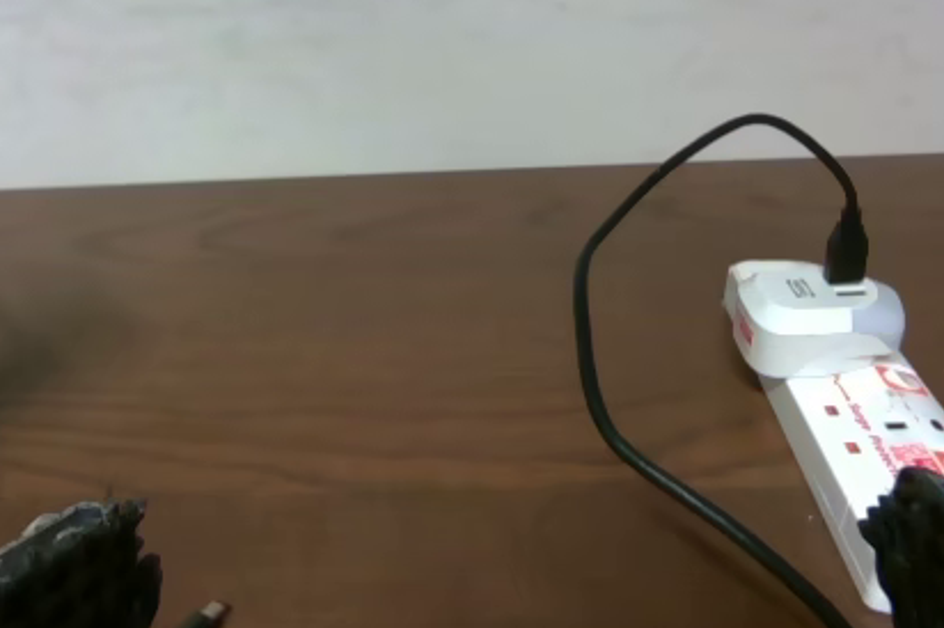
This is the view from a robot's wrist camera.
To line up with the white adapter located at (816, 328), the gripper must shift right.
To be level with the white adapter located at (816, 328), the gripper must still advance 207 millimeters.
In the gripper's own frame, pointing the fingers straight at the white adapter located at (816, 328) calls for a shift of 139 millimeters to the right and 77 millimeters down.
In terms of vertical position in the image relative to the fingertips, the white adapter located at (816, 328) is further up.
